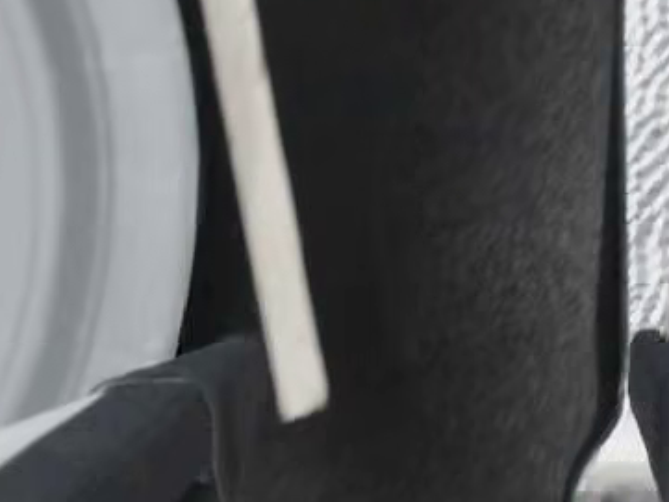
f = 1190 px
I want to know how far the surface at (278, 323) is from the camera. Tell me briefly.
Answer: I'd estimate 0.234 metres.
The surface at (382, 106) is how far from the camera? Tell me briefly.
Answer: The surface at (382, 106) sits about 0.229 metres away.
What's the range from the camera to the surface at (401, 245)? Tell me briefly.
Answer: Its depth is about 0.232 metres.
From the surface at (401, 245), how far is the surface at (278, 323)? Tell me briefly.
Answer: Close to 0.028 metres.
Estimate depth: the surface at (304, 193). Tell me briefly.
Answer: That's 0.232 metres.
Give an estimate of the distance between the surface at (580, 165) and the surface at (304, 193). Tell me briefly.
Answer: Best guess: 0.054 metres.
Less than 0.12 metres between the lens and the surface at (499, 373)?
Answer: no
Estimate the camera's range to the surface at (580, 165). Tell me briefly.
Answer: Estimated at 0.228 metres.
